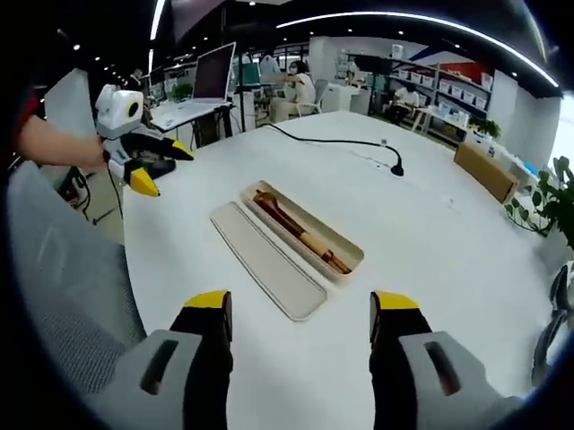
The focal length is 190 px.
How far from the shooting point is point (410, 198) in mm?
362

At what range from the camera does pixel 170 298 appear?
191 millimetres

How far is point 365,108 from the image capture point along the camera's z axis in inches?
148.75

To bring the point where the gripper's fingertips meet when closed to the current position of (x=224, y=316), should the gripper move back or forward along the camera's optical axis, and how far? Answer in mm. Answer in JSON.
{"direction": "back", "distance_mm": 50}

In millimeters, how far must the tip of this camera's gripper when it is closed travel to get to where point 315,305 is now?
93

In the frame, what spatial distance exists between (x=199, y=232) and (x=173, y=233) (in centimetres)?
5.5

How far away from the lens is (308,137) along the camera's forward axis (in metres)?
0.609

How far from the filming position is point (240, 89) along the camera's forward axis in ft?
5.186

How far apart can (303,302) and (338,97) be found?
376.4 centimetres

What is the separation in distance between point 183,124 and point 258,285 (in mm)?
561

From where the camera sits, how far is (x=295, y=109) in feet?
7.047

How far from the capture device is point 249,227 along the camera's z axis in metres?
0.296

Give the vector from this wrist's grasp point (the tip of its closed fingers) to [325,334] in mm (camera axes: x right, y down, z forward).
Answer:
(20, 81, 46)

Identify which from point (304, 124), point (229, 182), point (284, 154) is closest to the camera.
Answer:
point (229, 182)

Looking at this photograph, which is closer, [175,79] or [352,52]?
[175,79]

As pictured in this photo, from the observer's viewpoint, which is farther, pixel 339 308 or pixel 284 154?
pixel 284 154

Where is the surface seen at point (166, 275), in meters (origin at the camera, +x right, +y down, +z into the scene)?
(-0.191, 0.096, 0.217)

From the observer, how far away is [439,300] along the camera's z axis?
18.7 cm

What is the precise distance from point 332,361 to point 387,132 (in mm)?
864

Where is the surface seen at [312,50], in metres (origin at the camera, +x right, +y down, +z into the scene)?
(0.477, -4.808, 4.203)

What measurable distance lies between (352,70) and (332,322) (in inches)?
196.23

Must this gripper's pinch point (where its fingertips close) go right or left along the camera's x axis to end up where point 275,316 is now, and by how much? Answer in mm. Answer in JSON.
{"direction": "left", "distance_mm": 35}

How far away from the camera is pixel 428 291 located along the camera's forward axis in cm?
20.1

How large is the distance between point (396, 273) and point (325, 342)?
0.449ft

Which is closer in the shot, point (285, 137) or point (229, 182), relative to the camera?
point (229, 182)

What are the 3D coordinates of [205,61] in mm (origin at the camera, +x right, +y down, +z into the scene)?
(-402, -657, 571)

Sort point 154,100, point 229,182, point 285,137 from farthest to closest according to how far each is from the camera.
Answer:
point 154,100, point 285,137, point 229,182
